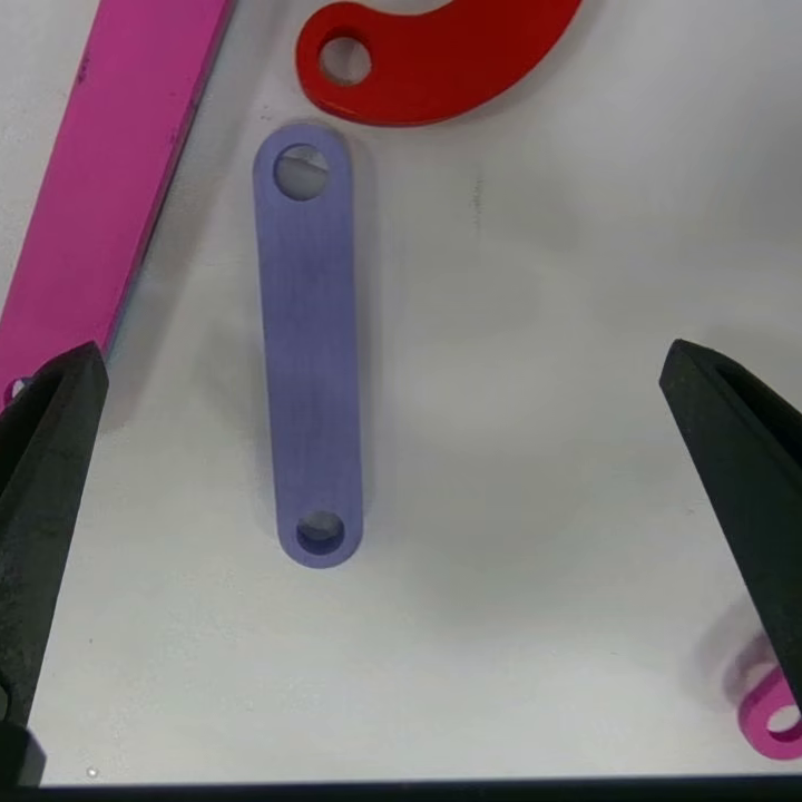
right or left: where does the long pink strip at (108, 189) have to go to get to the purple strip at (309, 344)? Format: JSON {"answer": "right"}
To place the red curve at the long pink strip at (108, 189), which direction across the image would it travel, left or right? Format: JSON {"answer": "left"}
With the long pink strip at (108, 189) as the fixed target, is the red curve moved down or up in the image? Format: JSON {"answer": "down"}
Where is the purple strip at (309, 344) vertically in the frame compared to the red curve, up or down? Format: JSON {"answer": "down"}
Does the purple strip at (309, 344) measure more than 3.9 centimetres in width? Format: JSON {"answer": false}
